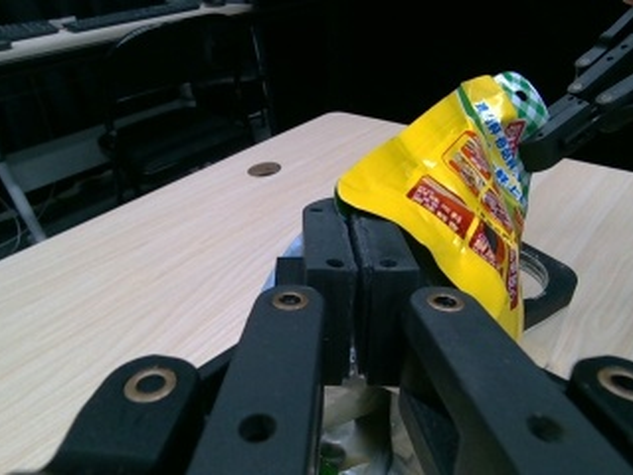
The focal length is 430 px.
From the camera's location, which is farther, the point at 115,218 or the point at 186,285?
the point at 115,218

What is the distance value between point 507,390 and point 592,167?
601 millimetres

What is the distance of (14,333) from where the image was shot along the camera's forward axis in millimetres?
387

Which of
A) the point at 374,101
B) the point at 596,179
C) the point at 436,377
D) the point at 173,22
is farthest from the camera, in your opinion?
the point at 374,101

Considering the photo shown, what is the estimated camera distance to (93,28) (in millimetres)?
1170

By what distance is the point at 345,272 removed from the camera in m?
0.08

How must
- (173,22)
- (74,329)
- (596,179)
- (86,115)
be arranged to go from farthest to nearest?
1. (86,115)
2. (173,22)
3. (596,179)
4. (74,329)

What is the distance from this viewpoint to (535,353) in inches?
12.54

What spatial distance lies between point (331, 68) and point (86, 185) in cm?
130.2

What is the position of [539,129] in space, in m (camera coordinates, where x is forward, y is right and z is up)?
(0.231, 0.120, 0.058)

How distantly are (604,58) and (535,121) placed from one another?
0.219 feet

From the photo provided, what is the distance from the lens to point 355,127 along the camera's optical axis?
733 mm

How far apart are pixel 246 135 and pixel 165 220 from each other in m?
0.91

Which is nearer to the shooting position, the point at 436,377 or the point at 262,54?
the point at 436,377

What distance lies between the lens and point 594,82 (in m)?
0.24

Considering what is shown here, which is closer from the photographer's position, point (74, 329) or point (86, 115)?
point (74, 329)

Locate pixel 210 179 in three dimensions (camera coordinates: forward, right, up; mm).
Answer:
(618, -152, 84)

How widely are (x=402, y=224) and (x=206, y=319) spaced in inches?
11.95

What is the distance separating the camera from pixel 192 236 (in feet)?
1.62

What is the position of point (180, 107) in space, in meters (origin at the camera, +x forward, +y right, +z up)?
(1.565, -0.495, 0.474)

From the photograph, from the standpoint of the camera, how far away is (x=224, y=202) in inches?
21.82

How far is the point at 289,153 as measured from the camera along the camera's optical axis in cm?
66.8

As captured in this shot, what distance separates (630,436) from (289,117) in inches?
78.73
